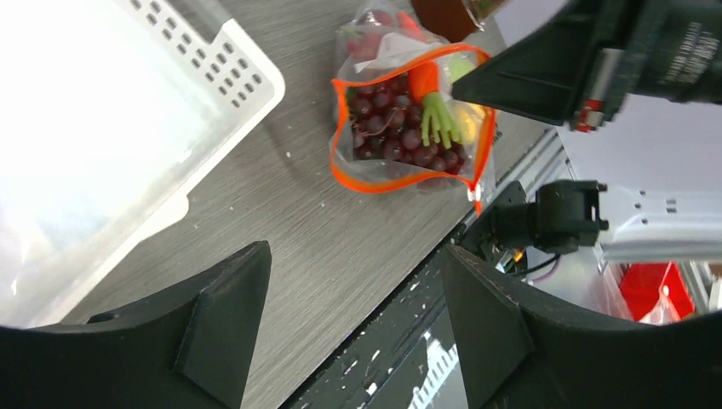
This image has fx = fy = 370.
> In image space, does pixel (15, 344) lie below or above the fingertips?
Pixel (15, 344) appears below the fingertips in the photo.
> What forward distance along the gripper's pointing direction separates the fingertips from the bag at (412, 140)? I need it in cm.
I'd say 18.7 cm.
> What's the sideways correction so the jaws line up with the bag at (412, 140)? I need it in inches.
Just about 2.1 in to the right.
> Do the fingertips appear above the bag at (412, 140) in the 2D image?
No.
